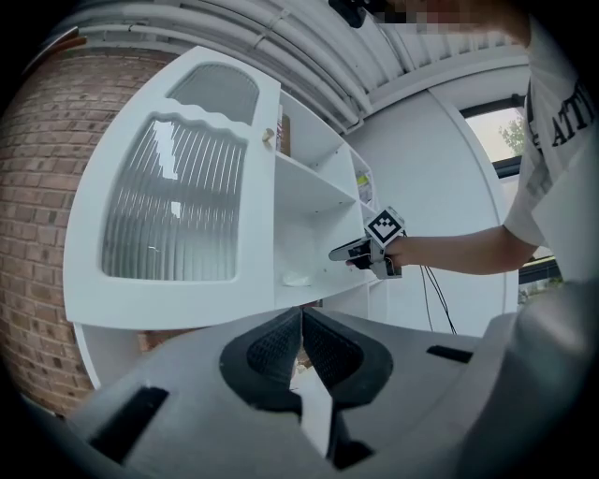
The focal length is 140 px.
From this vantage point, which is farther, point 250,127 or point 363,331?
point 250,127

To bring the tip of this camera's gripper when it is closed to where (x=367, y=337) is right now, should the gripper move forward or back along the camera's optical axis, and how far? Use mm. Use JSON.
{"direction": "back", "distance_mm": 48}

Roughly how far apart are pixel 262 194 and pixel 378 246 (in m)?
0.257

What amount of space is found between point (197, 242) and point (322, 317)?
17.1cm

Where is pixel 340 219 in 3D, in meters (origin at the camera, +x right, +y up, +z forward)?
(0.170, 0.084, 0.582)

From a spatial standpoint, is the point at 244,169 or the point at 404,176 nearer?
the point at 244,169

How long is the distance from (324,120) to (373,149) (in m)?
0.571

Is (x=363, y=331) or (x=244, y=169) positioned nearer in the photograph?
(x=363, y=331)

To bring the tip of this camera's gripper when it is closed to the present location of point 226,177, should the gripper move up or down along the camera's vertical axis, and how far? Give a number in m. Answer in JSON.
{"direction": "up", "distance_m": 0.149}

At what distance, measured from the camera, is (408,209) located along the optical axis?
33.74 inches

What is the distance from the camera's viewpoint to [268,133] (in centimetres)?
23.0

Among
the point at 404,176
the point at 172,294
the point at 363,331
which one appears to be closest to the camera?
the point at 363,331

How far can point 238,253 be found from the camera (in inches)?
7.43

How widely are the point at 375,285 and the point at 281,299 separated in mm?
644

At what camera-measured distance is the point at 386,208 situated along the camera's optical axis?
0.274m

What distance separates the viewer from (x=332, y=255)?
36.6 centimetres

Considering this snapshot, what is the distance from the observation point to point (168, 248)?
0.135m

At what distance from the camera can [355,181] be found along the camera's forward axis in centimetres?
56.0

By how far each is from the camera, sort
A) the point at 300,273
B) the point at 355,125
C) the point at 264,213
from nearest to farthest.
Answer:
the point at 264,213 → the point at 300,273 → the point at 355,125

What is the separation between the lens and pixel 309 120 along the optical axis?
0.465 meters

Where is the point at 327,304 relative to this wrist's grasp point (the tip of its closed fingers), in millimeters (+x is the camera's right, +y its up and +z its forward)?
(117, -251, 504)

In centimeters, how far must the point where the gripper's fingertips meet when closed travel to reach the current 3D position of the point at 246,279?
11.5

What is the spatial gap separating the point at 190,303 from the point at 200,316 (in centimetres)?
2.1

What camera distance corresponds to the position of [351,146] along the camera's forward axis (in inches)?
49.30

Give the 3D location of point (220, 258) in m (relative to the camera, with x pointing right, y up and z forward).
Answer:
(-0.107, -0.026, 0.175)

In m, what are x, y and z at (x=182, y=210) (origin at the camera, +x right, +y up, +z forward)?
(-0.152, 0.037, 0.151)

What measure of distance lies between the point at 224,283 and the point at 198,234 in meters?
0.073
